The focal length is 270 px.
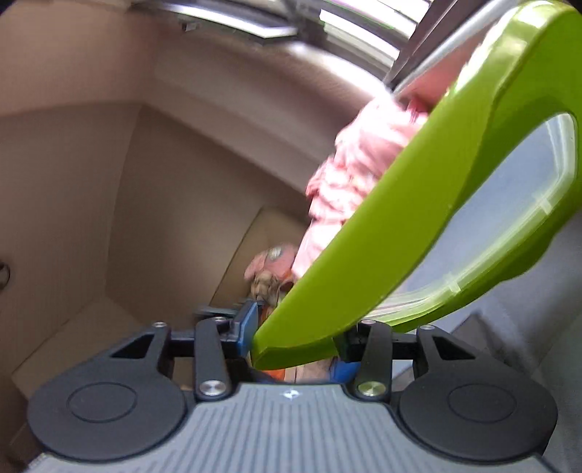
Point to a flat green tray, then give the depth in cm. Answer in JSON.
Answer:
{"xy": [418, 218], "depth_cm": 6.4}

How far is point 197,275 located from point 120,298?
1505 mm

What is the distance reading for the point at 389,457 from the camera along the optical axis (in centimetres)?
3.5

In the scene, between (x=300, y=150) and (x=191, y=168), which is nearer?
(x=300, y=150)

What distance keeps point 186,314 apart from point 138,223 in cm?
111.5

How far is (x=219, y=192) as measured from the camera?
2.089m

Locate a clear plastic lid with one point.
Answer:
[509,226]

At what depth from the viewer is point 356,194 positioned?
85.7 cm

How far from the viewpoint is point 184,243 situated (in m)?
2.375

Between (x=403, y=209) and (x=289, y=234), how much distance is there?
1940 mm

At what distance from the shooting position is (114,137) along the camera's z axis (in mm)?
1761

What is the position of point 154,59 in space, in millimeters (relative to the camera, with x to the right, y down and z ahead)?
(-1072, -1449, 1481)

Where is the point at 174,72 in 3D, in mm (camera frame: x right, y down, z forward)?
(-852, -1248, 1480)

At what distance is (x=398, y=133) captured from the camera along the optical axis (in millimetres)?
619

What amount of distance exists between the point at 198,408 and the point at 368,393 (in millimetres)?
39

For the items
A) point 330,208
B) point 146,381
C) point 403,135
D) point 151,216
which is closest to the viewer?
point 146,381

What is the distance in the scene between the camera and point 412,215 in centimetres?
6.5

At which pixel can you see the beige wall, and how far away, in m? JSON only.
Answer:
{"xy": [145, 181], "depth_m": 2.171}

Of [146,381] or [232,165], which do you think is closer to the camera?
[146,381]

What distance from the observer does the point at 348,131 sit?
94.0 cm
